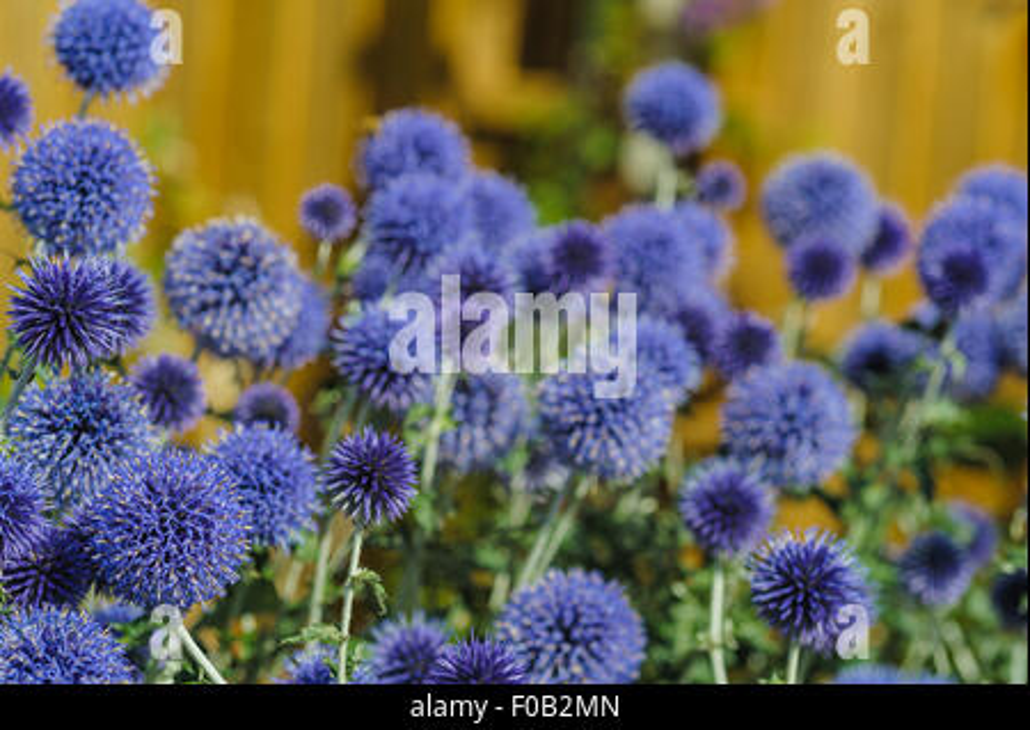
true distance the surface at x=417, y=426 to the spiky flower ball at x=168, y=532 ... 0.145 m
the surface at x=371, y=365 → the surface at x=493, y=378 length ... 0.060 m
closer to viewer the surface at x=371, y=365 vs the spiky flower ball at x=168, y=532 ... The spiky flower ball at x=168, y=532
